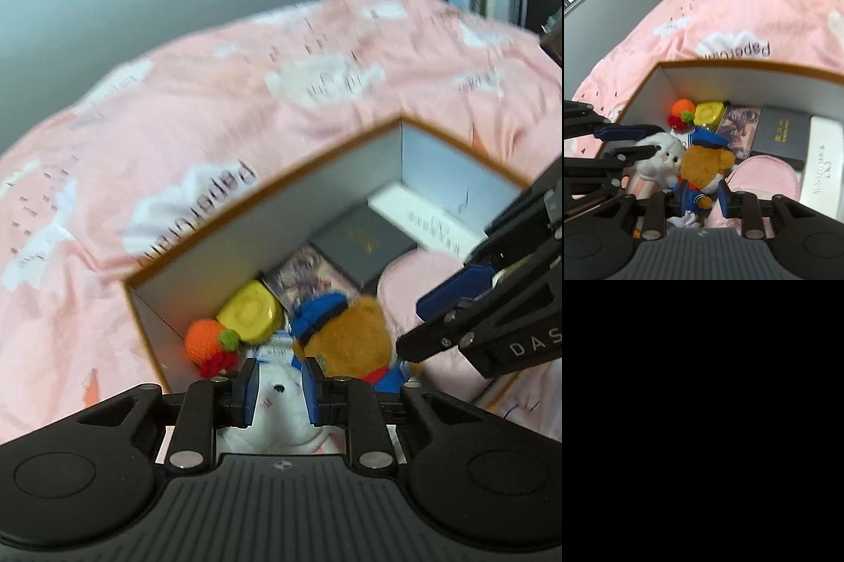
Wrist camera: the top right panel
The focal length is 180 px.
In this image, the depth of the open box at <753, 65> is roughly 18.0 centimetres.
The yellow case at <708, 112> measures 4.9 centimetres across.
